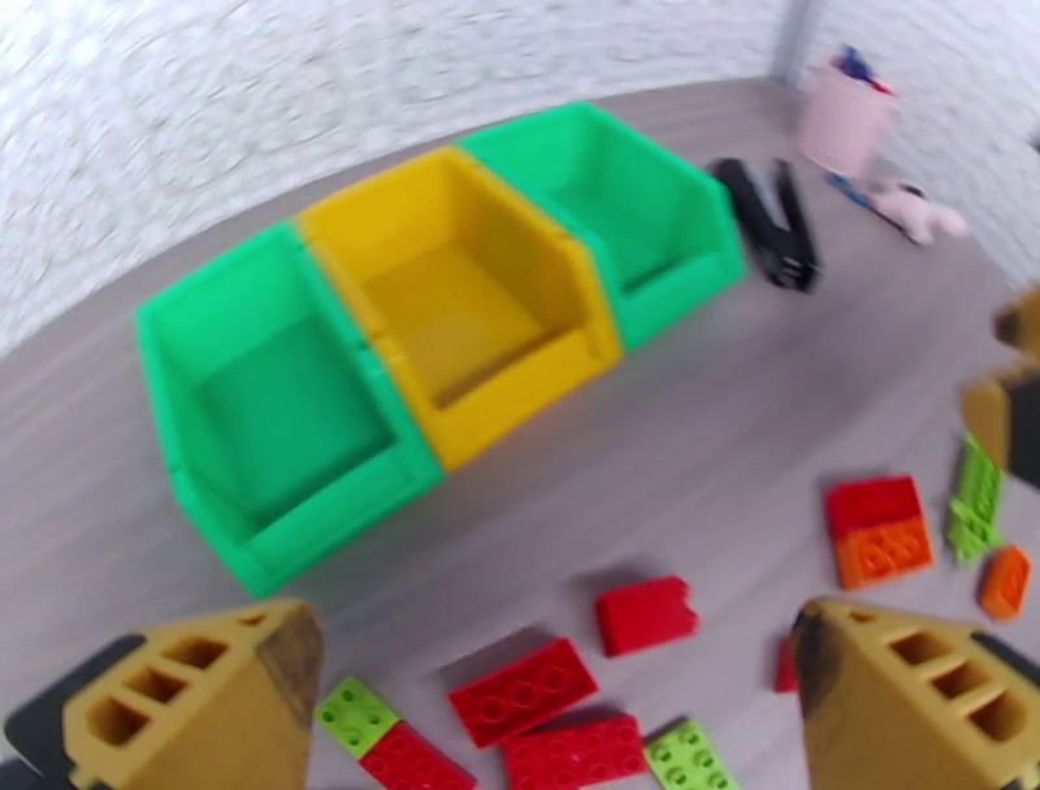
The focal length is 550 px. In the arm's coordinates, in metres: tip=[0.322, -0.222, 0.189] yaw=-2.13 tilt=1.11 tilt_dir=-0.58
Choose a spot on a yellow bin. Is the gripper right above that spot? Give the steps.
Yellow bin: pixel (520, 403)
Going straight down, the gripper lands at: (526, 687)
Error right in the image ~ -0.006 m
Error up in the image ~ 0.143 m
Image right, in the arm's axes = (cos(yaw), sin(yaw)) = (cos(-2.13), sin(-2.13)) = (-0.531, -0.848)
Image up, in the arm's axes = (-sin(yaw), cos(yaw)) = (0.848, -0.531)
Move = error right * image right + error up * image up = -0.006 * (-0.531, -0.848) + 0.143 * (0.848, -0.531) = (0.124, -0.071) m
Target = tip + move = (0.322, -0.222) + (0.124, -0.071) = (0.446, -0.293) m
Length of the move = sqrt(0.124**2 + (-0.071)**2) = 0.143 m
Lined up (within 0.02 m)? 0.143 >= 0.02, so no
